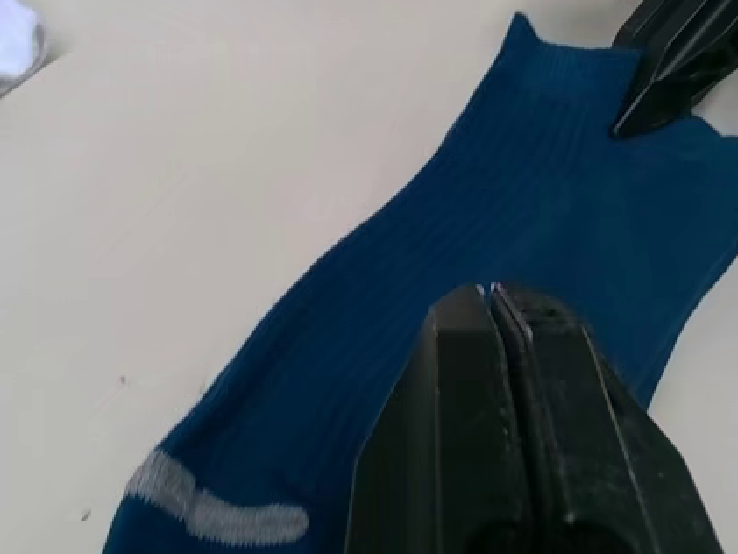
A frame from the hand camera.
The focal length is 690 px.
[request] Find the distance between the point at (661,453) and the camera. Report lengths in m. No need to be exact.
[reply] Roughly 0.06m from the viewpoint.
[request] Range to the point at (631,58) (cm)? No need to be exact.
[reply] That's 20cm.
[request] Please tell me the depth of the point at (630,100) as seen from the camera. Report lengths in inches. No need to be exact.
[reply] The point at (630,100) sits about 7in away.
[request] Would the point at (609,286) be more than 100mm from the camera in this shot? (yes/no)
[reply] yes
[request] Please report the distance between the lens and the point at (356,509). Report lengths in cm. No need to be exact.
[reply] Somewhere near 7cm.
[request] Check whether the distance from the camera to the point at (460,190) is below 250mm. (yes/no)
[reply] yes
